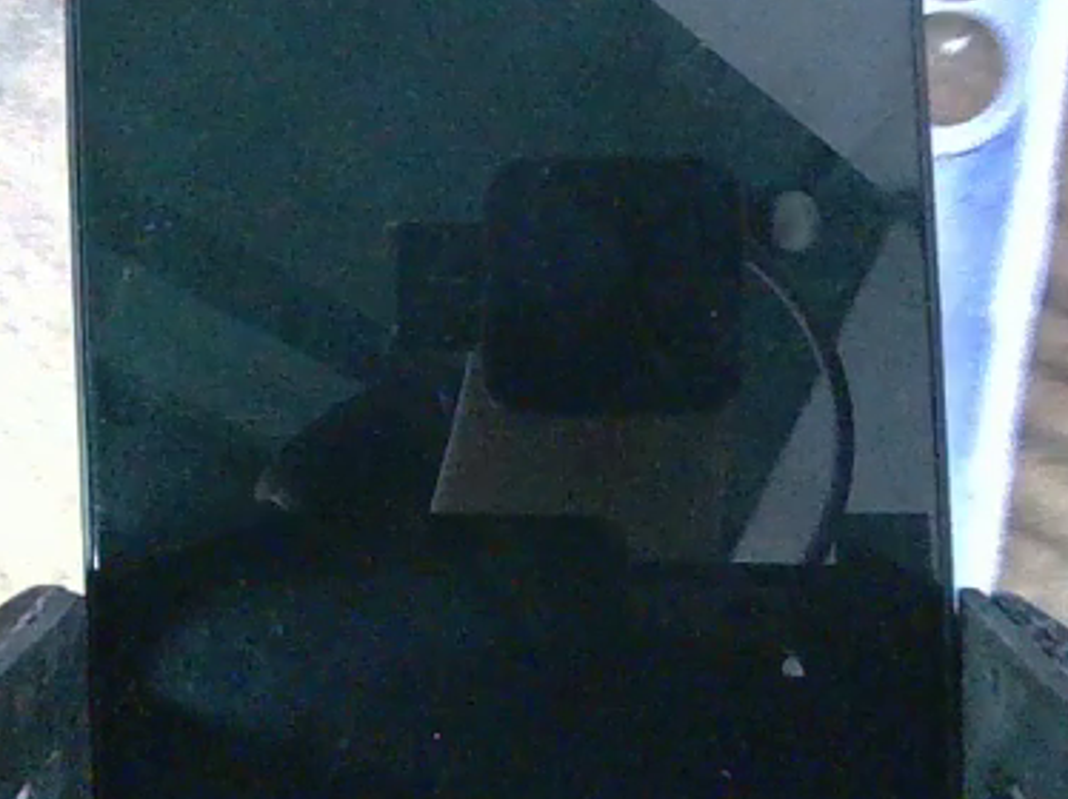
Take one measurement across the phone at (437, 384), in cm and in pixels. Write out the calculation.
Actual span ≈ 7.0 cm
Edges: (83, 398), (936, 366)
Span in the image = √((936 − 83)² + (398 − 366)²) = 854 px
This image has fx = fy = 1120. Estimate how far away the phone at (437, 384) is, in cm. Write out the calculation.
Depth = focal length × actual span / span in the image = 1120 × 7.0 / 854 = 9.2 cm
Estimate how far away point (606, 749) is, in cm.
9.0
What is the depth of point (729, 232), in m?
0.09
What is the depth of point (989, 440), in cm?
15.0
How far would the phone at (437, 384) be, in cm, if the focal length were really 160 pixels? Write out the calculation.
Depth = focal length × actual span / span in the image = 160 × 7.0 / 854 = 1.3 cm
